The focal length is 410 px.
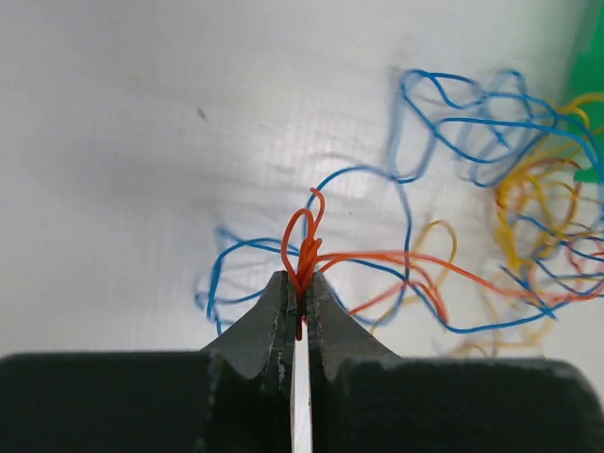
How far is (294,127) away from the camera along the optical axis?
20.4 cm

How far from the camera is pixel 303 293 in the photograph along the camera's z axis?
11.6 centimetres

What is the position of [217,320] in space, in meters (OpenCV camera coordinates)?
(-0.047, 0.052, 0.223)

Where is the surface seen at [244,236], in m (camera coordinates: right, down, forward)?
(-0.030, 0.005, 0.213)

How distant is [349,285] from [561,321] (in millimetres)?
159

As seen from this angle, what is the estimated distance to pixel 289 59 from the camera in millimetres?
195

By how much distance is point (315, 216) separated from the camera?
217 millimetres

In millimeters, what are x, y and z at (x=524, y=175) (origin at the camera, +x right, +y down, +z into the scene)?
(131, -30, 237)

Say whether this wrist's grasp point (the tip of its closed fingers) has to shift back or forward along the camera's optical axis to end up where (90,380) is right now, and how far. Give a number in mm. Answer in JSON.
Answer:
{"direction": "back", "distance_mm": 119}

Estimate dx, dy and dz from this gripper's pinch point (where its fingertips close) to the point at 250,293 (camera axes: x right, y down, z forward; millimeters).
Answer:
(-28, 16, 73)

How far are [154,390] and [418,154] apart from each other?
211mm

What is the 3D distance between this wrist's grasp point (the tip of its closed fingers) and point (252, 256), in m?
0.073

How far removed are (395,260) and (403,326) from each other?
44 mm

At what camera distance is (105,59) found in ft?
0.590

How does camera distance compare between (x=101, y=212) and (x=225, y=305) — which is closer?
(x=101, y=212)

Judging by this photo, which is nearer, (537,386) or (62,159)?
(537,386)

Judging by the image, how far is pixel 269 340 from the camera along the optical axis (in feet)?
0.268

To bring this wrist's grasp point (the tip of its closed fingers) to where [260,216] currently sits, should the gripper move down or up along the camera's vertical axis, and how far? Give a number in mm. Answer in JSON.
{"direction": "up", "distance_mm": 25}

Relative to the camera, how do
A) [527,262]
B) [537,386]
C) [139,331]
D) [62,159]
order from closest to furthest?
[537,386] < [62,159] < [139,331] < [527,262]

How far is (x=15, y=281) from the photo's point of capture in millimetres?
197

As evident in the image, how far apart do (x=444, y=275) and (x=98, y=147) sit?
0.200m

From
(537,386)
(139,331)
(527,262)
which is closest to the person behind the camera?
(537,386)

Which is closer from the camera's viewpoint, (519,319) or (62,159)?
(62,159)

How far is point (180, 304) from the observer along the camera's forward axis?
216mm

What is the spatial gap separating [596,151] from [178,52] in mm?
216

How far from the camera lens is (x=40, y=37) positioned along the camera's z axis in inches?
6.80

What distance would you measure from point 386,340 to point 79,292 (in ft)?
0.570
